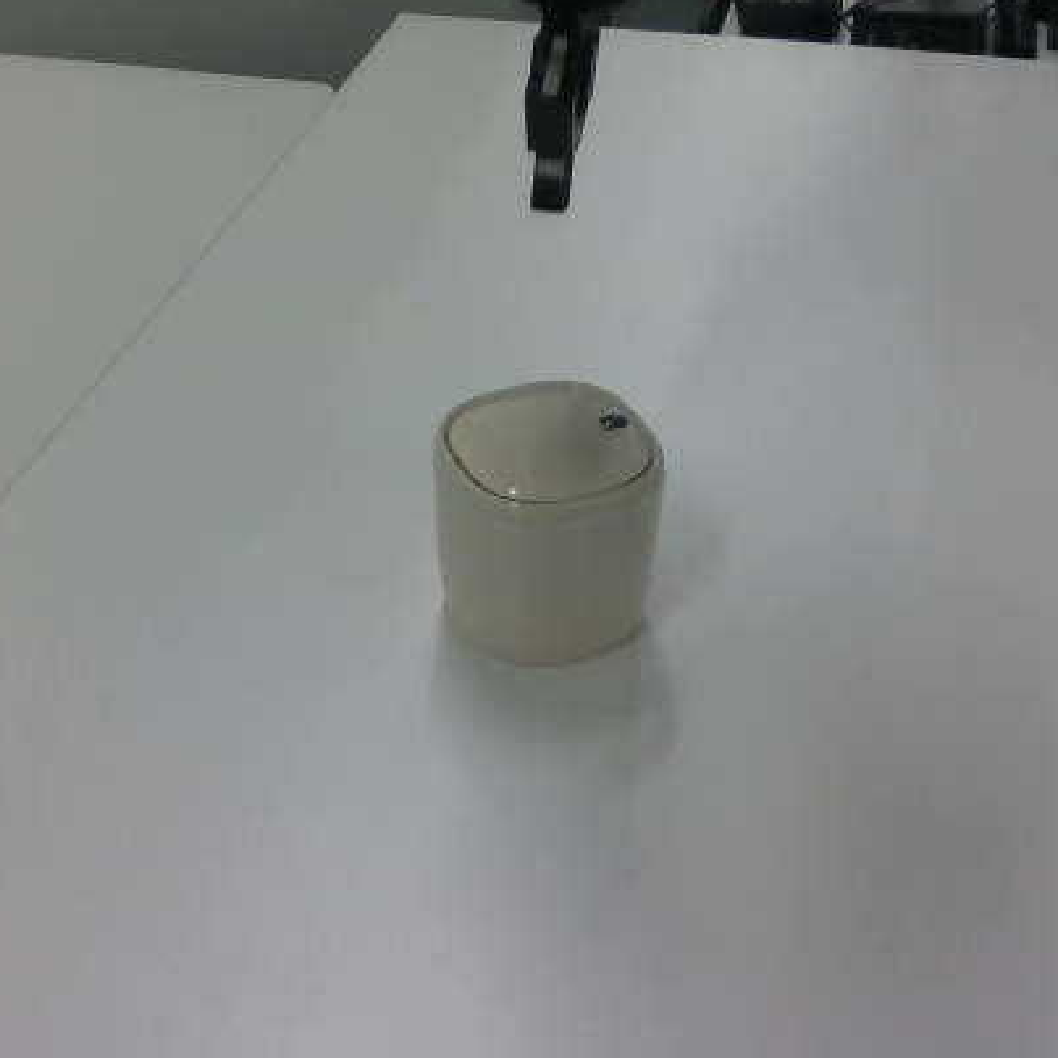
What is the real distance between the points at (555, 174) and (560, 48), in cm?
8.6
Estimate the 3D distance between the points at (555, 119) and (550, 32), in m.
0.048
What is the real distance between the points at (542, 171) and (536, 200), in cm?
2.2
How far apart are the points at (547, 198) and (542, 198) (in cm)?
0.3
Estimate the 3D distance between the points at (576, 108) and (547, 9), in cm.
6.7
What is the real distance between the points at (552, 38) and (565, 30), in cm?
0.9
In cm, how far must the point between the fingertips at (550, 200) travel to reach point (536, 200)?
1.1
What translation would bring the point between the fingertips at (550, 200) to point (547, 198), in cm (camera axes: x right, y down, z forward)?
-0.4, 0.1, -1.4
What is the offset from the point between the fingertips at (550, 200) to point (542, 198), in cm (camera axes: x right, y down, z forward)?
-0.7, 0.0, -1.3
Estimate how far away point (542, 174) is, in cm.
95.8
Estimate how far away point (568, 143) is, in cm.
92.3
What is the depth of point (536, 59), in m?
0.922
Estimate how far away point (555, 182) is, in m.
0.958
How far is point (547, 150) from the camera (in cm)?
94.9
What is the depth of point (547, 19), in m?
0.892
